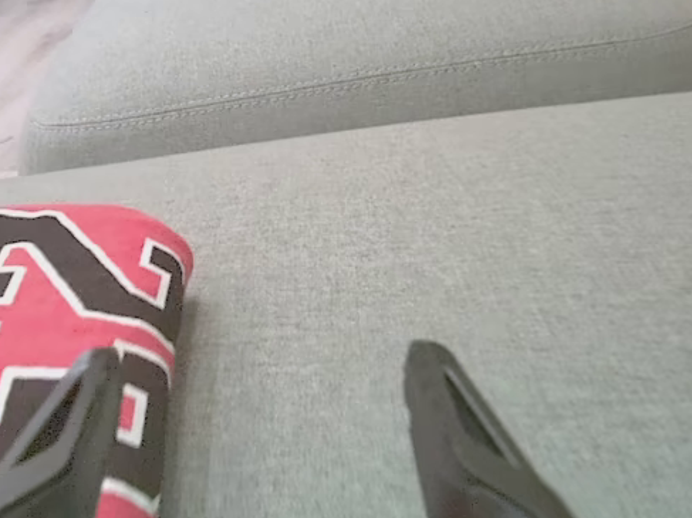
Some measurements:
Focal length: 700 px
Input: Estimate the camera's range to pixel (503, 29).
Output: 51.7 cm.
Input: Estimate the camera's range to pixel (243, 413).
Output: 18.2 cm.
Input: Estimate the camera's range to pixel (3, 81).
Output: 163.9 cm.
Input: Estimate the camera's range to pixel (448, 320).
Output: 20.9 cm.
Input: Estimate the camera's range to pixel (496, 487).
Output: 8.0 cm.
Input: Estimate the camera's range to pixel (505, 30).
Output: 51.7 cm.
